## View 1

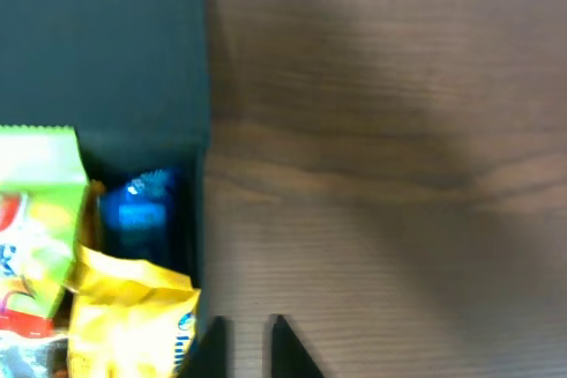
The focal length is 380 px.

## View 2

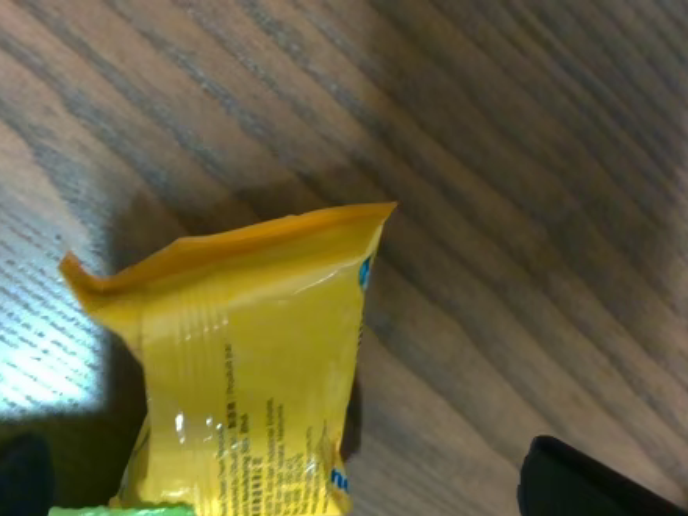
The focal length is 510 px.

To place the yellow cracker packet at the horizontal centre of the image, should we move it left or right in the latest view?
right
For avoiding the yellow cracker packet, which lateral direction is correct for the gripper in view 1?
right
